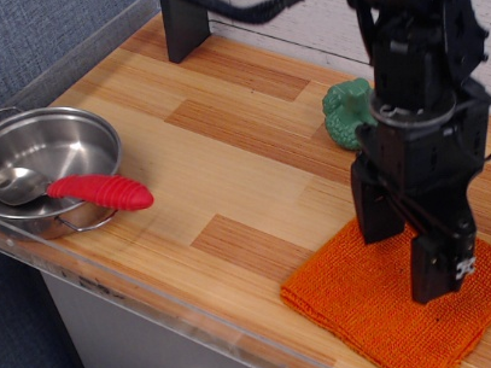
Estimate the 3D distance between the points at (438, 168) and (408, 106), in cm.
4.0
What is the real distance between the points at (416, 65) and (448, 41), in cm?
1.8
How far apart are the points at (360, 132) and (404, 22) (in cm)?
8.8
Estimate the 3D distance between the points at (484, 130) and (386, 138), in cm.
4.7
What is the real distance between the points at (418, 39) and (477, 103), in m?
0.05
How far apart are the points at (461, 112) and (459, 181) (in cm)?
3.8
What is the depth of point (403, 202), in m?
0.38
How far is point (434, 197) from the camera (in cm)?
35.4
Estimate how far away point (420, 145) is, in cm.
34.1
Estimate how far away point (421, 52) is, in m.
0.31
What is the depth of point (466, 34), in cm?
31.6
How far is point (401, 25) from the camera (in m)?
0.33
